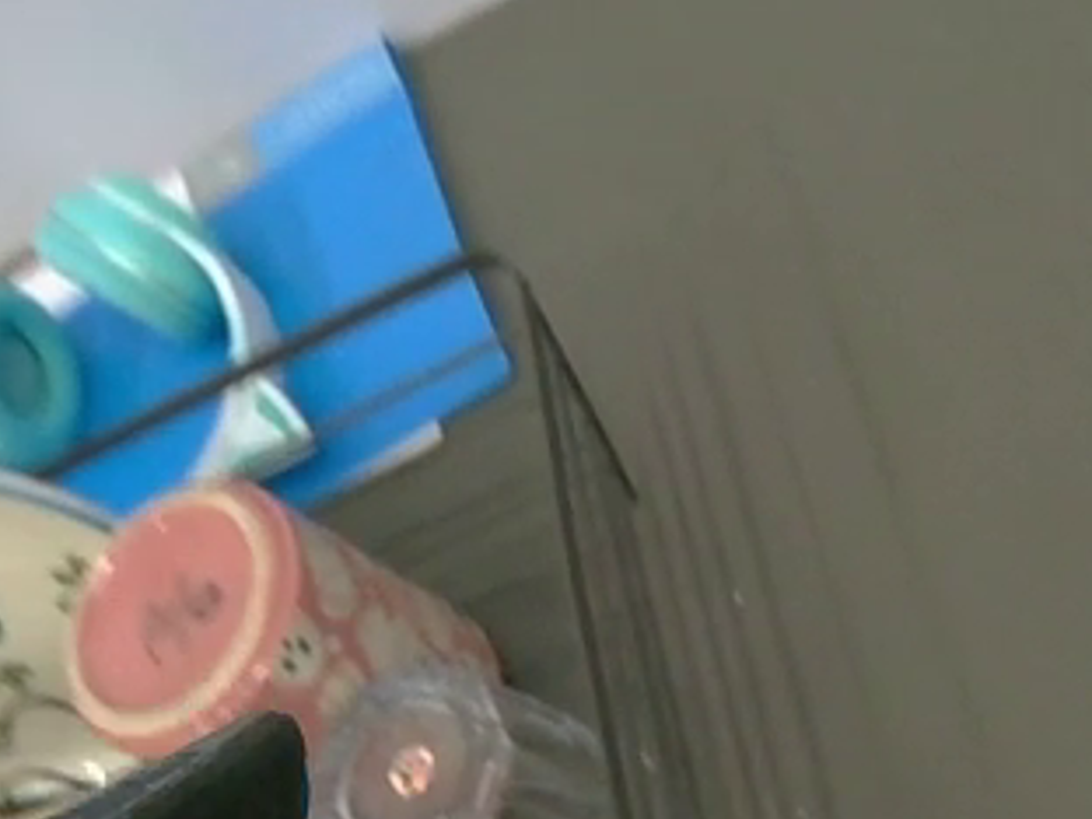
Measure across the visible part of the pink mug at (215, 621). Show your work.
Real size ≈ 12.3 cm
Edges: (75, 621), (470, 621)
Apparent size = 470 - 75 = 395 px
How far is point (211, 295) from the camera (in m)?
0.620
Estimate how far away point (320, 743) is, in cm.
39.0
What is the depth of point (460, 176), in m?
0.642
